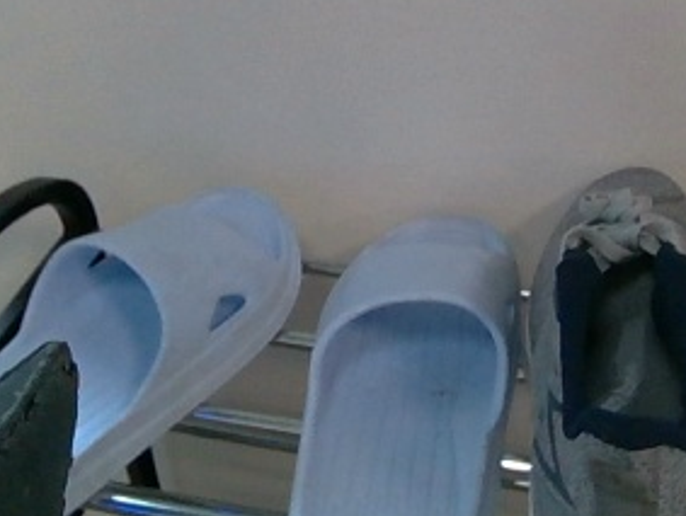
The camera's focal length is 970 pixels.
**How much distance separates the camera from point [260, 1] (cm)?**
51.0 cm

**For point [183, 115] and point [662, 287], whose distance to the camera is larger?**
Point [183, 115]

**So how far away from us is point [544, 6] in this picture (cm)?**
47.2 cm

